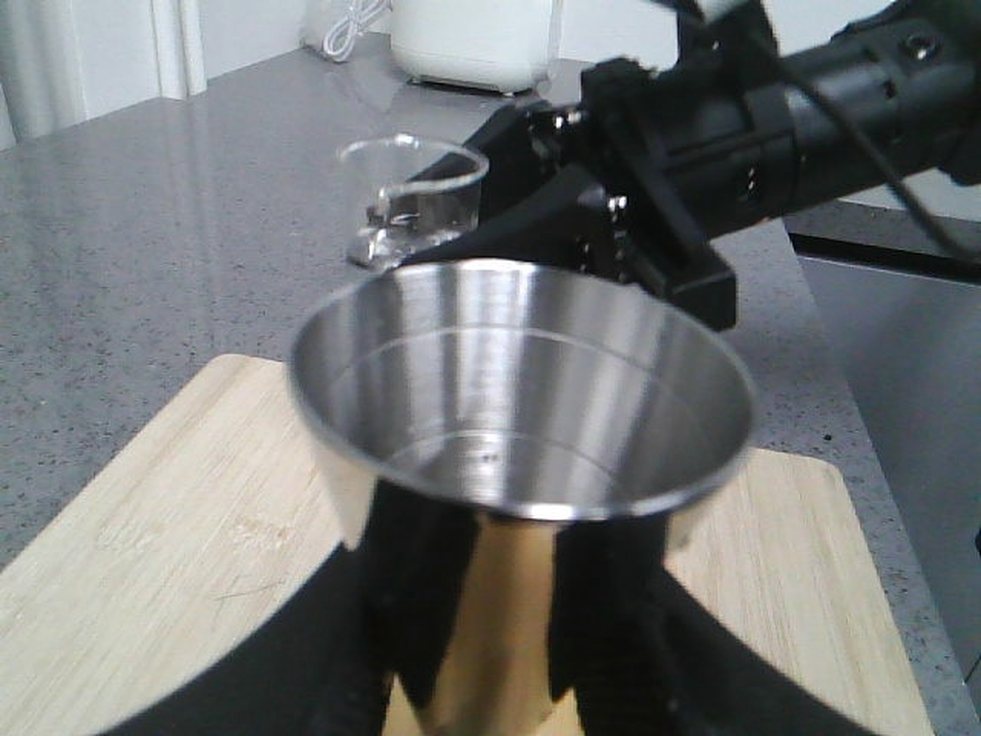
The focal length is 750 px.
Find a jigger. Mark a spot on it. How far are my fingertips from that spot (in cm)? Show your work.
Where the fingertips would meet: at (488, 552), depth ≈ 11.6 cm
Jigger: at (515, 420), depth ≈ 10.1 cm
Forward = object depth - fingertip depth = 10.1 - 11.6 = -1.5 cm
Right of the fingertips ≈ 0.4 cm
Down from the fingertips ≈ -2.2 cm
Distance = sqrt(forward^2 + right^2 + down^2) = sqrt((-1.5)^2 + 0.4^2 + (-2.2)^2) = 2.7 cm
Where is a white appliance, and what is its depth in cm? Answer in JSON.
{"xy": [488, 45], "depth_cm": 91.6}
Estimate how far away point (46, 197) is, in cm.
53.4
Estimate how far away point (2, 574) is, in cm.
23.0
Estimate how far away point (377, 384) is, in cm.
9.2
